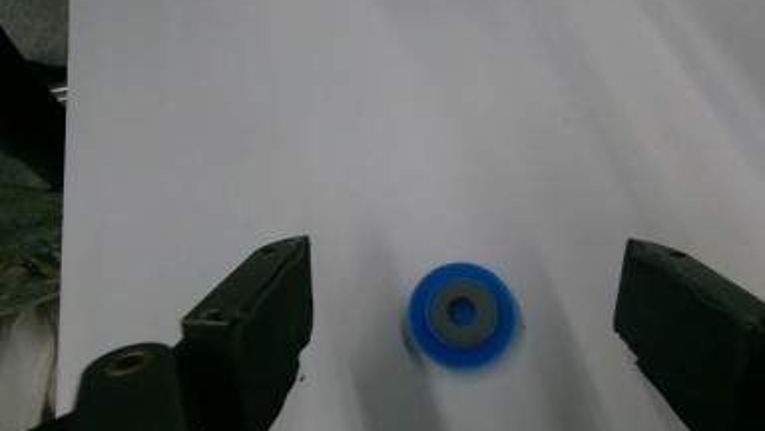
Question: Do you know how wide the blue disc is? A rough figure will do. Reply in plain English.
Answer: I'd say 3 centimeters.

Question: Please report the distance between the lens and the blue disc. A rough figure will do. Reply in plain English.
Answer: Roughly 12 centimeters from the viewpoint.

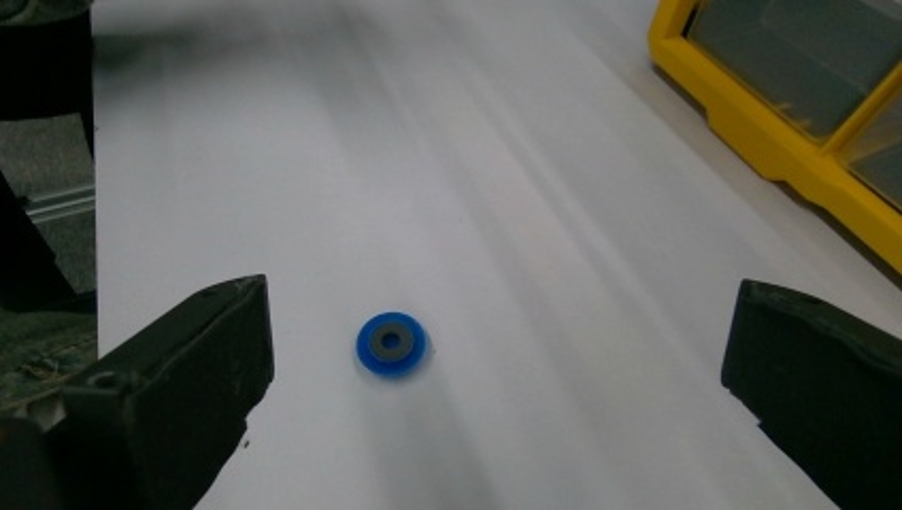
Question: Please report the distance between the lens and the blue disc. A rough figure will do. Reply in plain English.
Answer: Roughly 20 centimeters from the viewpoint.

